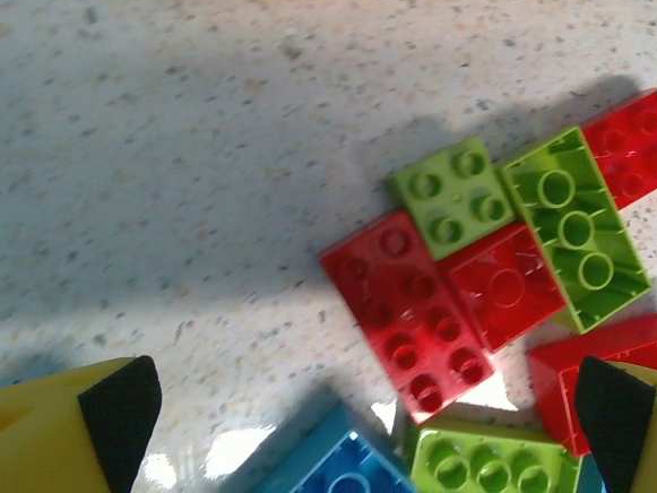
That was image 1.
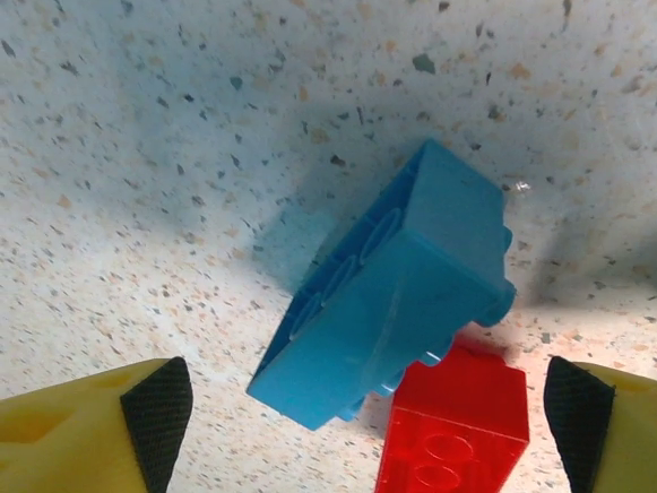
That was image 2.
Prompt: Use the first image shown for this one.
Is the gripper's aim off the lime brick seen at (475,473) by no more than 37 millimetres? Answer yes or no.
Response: No.

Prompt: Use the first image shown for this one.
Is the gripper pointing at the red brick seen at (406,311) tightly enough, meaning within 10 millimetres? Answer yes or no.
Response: No.

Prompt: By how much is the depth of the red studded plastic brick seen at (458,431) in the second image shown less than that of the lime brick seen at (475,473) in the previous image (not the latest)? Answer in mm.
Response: 54 millimetres.

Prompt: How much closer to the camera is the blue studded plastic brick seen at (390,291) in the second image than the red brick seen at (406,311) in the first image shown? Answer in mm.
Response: 68 millimetres.

